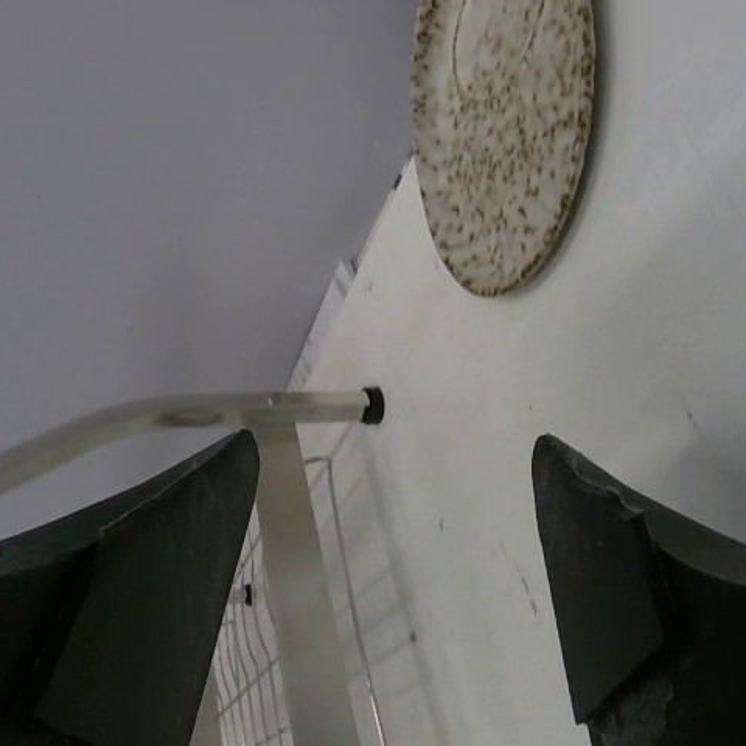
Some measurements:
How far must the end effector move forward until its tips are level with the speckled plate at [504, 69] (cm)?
17.9 cm.

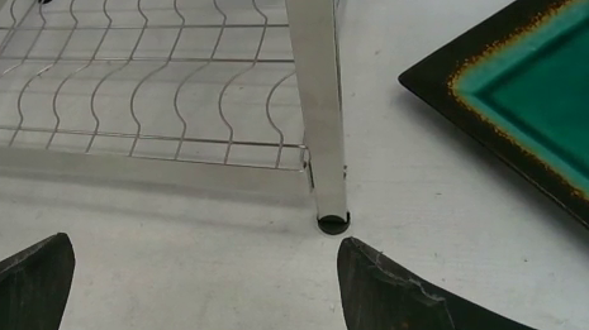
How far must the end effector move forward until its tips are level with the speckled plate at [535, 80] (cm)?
22.1 cm.

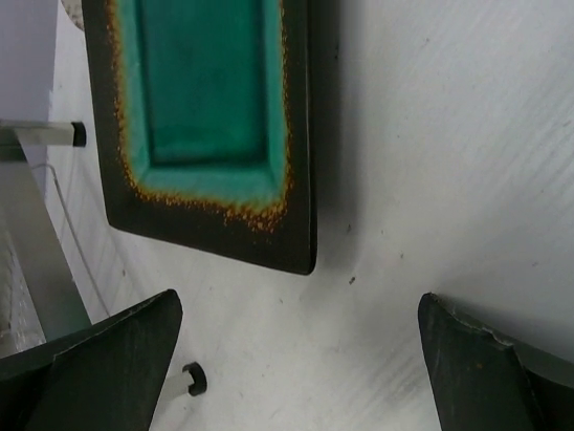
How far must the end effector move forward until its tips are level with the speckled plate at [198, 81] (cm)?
12.4 cm.

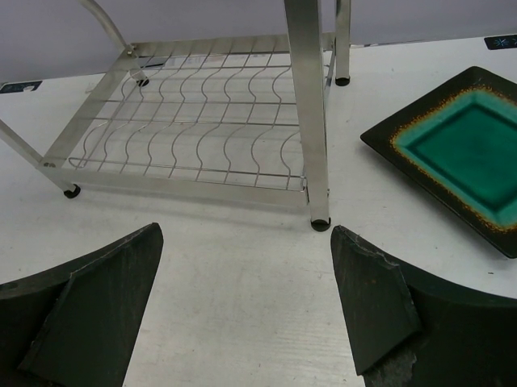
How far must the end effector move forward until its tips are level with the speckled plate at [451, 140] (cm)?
22.0 cm.

